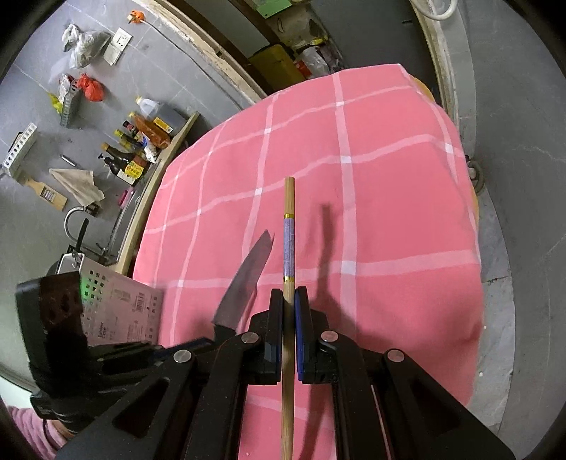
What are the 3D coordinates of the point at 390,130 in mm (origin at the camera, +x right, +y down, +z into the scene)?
(99, -100, 166)

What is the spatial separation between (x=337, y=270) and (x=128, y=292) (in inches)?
10.52

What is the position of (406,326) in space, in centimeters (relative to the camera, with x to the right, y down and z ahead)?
(7.2, 5.2, 10.6)

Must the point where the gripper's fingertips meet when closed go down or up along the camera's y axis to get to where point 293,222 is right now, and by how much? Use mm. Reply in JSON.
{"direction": "up", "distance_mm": 47}

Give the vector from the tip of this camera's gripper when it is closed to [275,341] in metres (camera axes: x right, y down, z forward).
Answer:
(-0.005, 0.003, -0.052)

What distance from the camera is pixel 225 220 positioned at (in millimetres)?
247

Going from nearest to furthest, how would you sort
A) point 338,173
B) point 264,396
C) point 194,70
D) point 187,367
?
point 187,367
point 264,396
point 338,173
point 194,70

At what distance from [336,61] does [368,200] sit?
1.65 meters

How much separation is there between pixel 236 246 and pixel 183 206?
0.16 meters

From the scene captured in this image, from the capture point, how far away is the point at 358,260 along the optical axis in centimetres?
14.0

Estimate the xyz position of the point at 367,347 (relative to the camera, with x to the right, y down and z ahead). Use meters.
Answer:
(0.050, 0.066, 0.113)

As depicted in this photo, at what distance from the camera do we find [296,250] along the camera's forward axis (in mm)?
174

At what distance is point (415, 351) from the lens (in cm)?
9.7

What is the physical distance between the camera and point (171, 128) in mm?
709

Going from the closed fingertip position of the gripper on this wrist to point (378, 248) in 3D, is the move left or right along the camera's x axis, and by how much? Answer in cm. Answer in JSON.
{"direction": "right", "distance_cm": 6.1}

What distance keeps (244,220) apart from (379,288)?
0.15 metres

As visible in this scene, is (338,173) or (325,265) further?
(338,173)

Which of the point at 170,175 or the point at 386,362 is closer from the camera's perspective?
the point at 386,362

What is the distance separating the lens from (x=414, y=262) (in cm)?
11.9

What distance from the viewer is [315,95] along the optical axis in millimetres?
253

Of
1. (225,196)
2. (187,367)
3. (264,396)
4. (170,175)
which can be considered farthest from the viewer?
(170,175)

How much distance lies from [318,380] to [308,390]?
0.08 m

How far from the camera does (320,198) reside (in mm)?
181

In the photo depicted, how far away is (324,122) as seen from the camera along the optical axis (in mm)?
219

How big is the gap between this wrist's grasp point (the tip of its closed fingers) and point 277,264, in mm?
54

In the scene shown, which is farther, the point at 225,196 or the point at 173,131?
the point at 173,131

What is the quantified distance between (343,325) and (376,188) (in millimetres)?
103
